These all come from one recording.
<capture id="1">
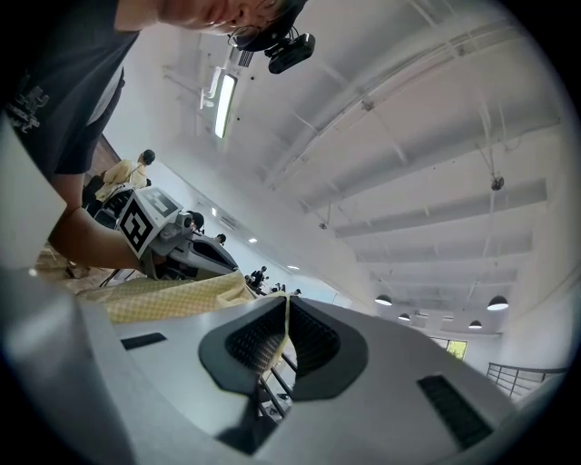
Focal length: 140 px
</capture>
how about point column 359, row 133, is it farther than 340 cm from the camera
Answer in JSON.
{"result": false}

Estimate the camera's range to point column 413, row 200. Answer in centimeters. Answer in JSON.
{"result_cm": 233}

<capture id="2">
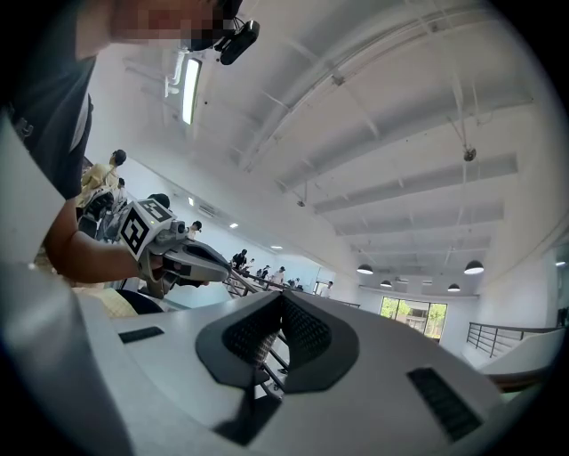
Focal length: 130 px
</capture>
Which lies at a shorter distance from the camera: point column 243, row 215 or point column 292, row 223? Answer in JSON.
{"result": "point column 243, row 215"}

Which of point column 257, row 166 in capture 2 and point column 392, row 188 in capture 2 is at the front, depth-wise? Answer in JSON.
{"result": "point column 392, row 188 in capture 2"}

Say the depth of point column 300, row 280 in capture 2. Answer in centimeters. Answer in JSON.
{"result_cm": 582}

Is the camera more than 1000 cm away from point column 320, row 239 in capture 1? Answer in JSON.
{"result": false}

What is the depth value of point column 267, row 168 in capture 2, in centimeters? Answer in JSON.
{"result_cm": 366}

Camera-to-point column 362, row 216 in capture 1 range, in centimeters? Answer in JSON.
{"result_cm": 339}

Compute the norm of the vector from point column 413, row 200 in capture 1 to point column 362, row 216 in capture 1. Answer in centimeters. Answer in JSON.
{"result_cm": 131}

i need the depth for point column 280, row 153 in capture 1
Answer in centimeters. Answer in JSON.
{"result_cm": 261}

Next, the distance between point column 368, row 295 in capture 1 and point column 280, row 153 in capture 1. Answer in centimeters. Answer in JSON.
{"result_cm": 643}

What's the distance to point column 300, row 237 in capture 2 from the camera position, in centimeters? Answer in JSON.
{"result_cm": 449}

